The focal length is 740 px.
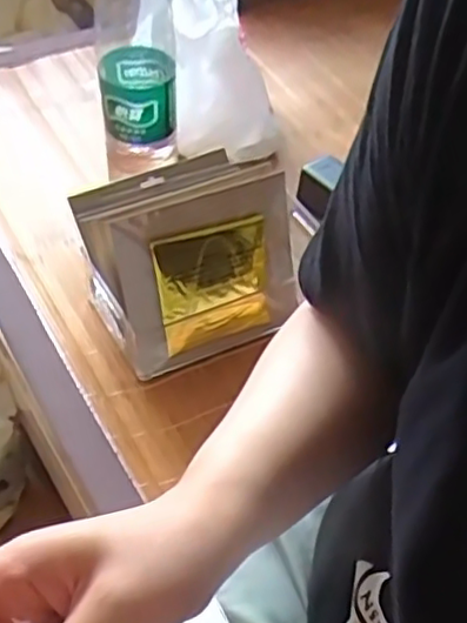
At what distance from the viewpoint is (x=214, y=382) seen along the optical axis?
0.799 metres

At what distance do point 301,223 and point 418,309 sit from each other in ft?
1.936

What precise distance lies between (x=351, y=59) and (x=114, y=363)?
0.798m

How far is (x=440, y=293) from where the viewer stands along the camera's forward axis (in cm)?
28.7

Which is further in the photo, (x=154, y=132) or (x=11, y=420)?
(x=11, y=420)

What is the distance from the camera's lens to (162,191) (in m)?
0.835

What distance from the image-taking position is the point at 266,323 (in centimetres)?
83.8

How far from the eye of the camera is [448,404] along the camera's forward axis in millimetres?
284

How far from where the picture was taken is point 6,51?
1.194 meters

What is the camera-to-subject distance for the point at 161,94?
0.878 metres

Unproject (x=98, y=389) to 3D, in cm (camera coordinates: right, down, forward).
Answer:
(-13.6, 7.9, 74.4)

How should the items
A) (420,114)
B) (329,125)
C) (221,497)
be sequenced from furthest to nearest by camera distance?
(329,125) → (221,497) → (420,114)

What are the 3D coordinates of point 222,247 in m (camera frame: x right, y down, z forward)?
(-0.011, -0.062, 0.773)

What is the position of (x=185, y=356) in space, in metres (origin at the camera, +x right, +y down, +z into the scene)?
(-0.052, 0.050, 0.798)

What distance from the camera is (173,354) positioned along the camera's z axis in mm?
791

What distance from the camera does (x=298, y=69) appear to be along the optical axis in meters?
1.269

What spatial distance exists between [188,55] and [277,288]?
0.302 m

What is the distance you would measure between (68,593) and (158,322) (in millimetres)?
504

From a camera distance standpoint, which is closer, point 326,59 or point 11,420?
point 11,420

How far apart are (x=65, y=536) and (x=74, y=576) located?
1.7 centimetres

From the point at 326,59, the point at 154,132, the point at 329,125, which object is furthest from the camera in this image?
the point at 326,59

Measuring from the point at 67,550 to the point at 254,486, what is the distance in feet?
0.303

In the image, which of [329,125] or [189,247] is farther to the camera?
[329,125]
